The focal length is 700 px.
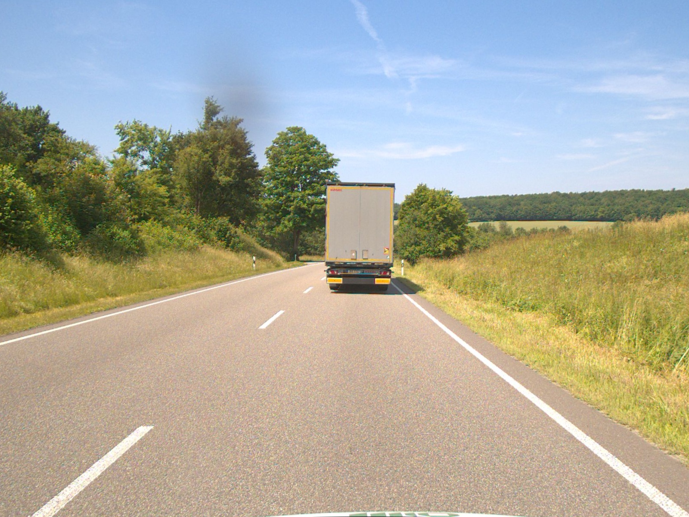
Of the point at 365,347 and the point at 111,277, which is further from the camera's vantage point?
the point at 111,277

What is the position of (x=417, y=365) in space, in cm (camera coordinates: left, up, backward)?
(-100, -140, -949)

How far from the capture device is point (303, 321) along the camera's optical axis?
50.7 feet

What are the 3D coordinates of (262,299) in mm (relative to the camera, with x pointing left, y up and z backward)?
(2596, -1234, -22011)

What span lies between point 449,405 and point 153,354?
5195 millimetres

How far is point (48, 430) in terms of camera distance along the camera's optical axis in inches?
235

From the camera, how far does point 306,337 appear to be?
12.7m

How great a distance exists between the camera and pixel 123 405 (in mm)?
7004

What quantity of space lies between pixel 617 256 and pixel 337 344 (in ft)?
49.5

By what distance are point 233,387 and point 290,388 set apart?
25.1 inches

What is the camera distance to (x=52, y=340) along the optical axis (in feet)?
39.0

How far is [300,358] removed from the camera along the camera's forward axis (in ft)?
32.9

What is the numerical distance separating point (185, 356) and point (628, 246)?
1713 centimetres

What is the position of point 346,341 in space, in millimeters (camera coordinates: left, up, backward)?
(-44, -1357, -11971)

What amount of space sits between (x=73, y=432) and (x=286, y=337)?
687 centimetres

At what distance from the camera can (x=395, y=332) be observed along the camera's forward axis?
44.8 ft

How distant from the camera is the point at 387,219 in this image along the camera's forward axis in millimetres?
24861

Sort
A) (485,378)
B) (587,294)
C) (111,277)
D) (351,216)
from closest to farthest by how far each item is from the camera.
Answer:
1. (485,378)
2. (587,294)
3. (351,216)
4. (111,277)

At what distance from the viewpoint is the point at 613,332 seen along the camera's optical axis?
11.8 m

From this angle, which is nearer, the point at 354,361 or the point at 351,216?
the point at 354,361

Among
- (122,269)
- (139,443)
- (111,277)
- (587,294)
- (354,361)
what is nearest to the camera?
(139,443)

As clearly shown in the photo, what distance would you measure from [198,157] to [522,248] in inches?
1445

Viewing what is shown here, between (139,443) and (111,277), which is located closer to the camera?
(139,443)
